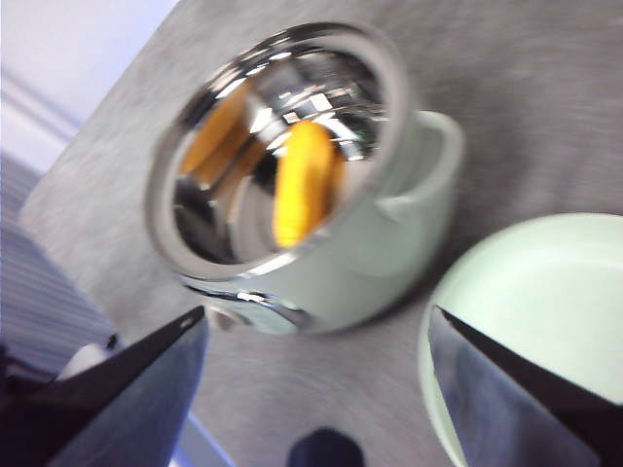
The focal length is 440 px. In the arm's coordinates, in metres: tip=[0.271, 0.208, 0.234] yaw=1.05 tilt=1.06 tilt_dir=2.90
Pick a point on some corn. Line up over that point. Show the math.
Corn: pixel (301, 185)
Where the gripper would land: (463, 447)
Error right in the picture ≈ -0.081 m
Error up in the picture ≈ 0.191 m
Picture right, in the arm's axes = (cos(yaw), sin(yaw)) = (cos(1.05), sin(1.05)) = (0.498, 0.867)
Picture up, in the arm's axes = (-sin(yaw), cos(yaw)) = (-0.867, 0.498)
Move = error right × picture right + error up × picture up = -0.081 × (0.498, 0.867) + 0.191 × (-0.867, 0.498) = (-0.206, 0.025) m
Target = tip + move = (0.271, 0.208) + (-0.206, 0.025) = (0.065, 0.233) m
Length of the move = √((-0.206)² + 0.025²) = 0.208 m
Lined up to begin with (within 0.02 m)? 0.208 ≥ 0.02, so no
